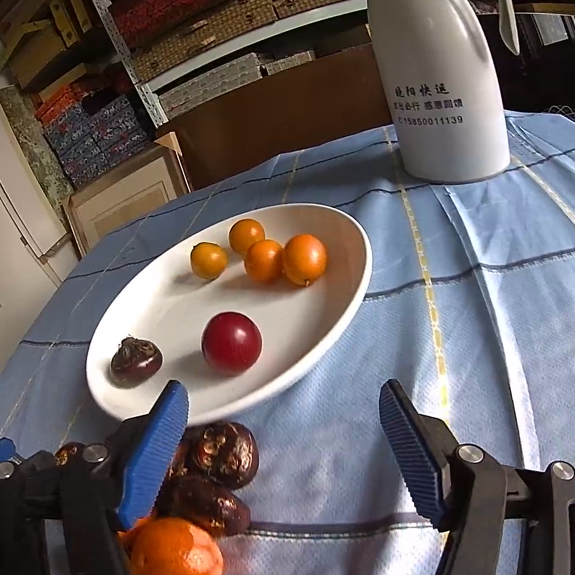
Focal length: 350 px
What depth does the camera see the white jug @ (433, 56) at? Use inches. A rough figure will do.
10 inches
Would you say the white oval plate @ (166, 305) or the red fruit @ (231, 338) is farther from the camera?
The white oval plate
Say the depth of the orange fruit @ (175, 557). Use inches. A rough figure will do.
5 inches
